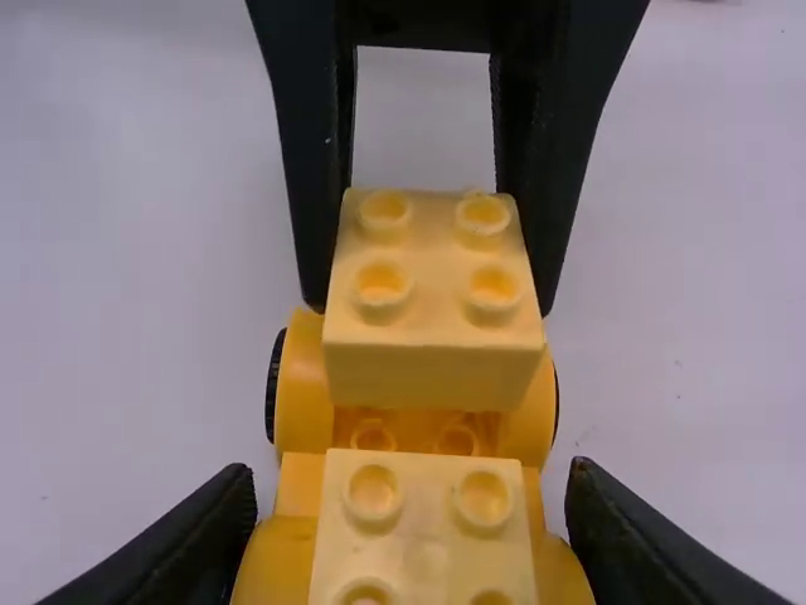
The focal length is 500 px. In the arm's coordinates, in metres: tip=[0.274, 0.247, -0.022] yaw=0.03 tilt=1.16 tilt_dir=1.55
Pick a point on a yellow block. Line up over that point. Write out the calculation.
Yellow block: at (435, 324)
Spot straight below the gripper: (408, 489)
Gap right in the picture ≈ 0.000 m
Gap up in the picture ≈ 0.010 m
Picture right, in the arm's axes = (cos(yaw), sin(yaw)) = (cos(0.03), sin(0.03)) = (1.000, 0.030)
Picture up, in the arm's axes = (-sin(yaw), cos(yaw)) = (-0.030, 1.000)
Move = gap right × picture right + gap up × picture up = 0.000 × (1.000, 0.030) + 0.010 × (-0.030, 1.000) = (0.000, 0.010) m
New position = tip + move = (0.274, 0.247) + (0.000, 0.010) = (0.274, 0.257) m
Distance to move = √(0.000² + 0.010²) = 0.010 m
Lined up to begin with (within 0.02 m)? 0.010 < 0.02, so yes
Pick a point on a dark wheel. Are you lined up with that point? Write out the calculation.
Dark wheel: at (272, 402)
Spot straight below the gripper: (408, 489)
Gap right in the picture ≈ -0.028 m
Gap up in the picture ≈ 0.016 m
Picture right, in the arm's axes = (cos(yaw), sin(yaw)) = (cos(0.03), sin(0.03)) = (1.000, 0.030)
Picture up, in the arm's axes = (-sin(yaw), cos(yaw)) = (-0.030, 1.000)
Move = gap right × picture right + gap up × picture up = -0.028 × (1.000, 0.030) + 0.016 × (-0.030, 1.000) = (-0.028, 0.015) m
New position = tip + move = (0.274, 0.247) + (-0.028, 0.015) = (0.246, 0.262) m
Distance to move = √((-0.028)² + 0.015²) = 0.032 m
Lined up (within 0.02 m)? 0.032 ≥ 0.02, so no
